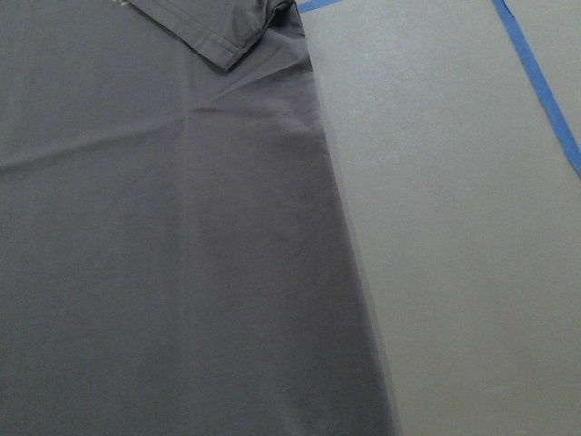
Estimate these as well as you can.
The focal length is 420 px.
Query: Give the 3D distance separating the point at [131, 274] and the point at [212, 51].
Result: Approximately 197 mm.
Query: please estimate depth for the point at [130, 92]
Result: Approximately 365 mm.
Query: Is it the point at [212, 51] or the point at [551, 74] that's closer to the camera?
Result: The point at [551, 74].
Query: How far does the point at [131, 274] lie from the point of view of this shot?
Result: Approximately 310 mm.
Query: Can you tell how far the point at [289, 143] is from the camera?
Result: Approximately 320 mm.
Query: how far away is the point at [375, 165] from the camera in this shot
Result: Approximately 301 mm.
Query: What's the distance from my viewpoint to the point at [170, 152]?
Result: Approximately 337 mm.
